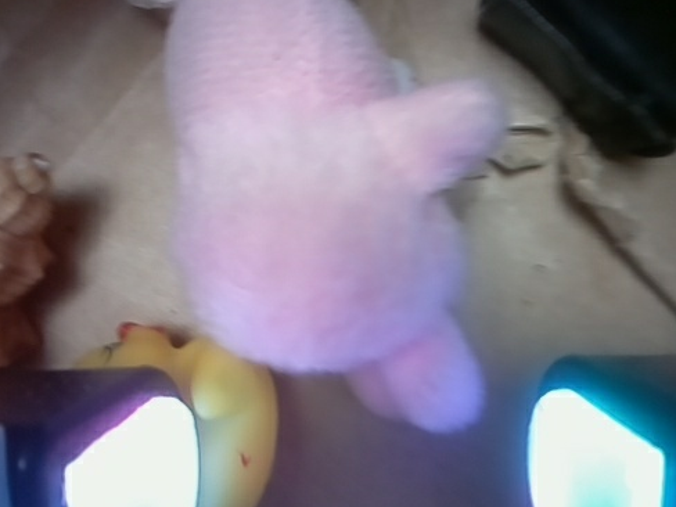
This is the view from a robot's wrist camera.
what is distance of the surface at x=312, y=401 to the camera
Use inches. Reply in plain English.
Looking through the camera, the surface at x=312, y=401 is about 3.4 in away.
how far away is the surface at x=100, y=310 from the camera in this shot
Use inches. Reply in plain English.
The estimated depth of the surface at x=100, y=310 from the camera is 3.4 in.
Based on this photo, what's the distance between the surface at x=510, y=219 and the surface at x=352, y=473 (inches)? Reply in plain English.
The distance from the surface at x=510, y=219 to the surface at x=352, y=473 is 2.2 in.
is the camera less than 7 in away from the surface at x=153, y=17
yes
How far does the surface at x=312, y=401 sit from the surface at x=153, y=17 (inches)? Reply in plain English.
Measured point to point, the surface at x=153, y=17 and the surface at x=312, y=401 are 3.3 in apart.
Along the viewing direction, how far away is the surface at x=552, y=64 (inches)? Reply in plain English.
The surface at x=552, y=64 lies at roughly 3.2 in from the camera.
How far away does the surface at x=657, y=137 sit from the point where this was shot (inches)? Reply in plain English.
From where the picture was taken, the surface at x=657, y=137 is about 2.8 in away.
